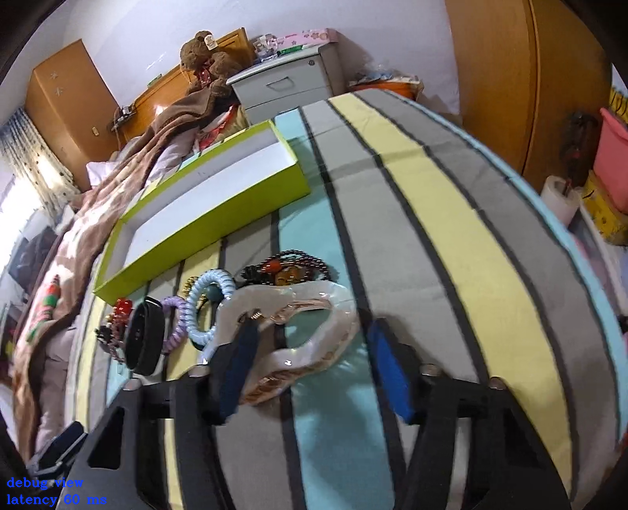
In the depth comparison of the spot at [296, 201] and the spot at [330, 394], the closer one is the spot at [330, 394].
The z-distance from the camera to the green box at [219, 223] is 198 millimeters.
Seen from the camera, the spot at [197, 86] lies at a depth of 878 millimeters.
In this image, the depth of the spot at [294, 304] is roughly 118 millimeters.
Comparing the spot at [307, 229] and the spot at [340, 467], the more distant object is the spot at [307, 229].
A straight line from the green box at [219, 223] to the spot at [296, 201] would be 70 millimeters long.
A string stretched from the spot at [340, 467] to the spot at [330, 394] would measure 41 millimeters.
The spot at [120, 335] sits 164 millimeters from the camera.
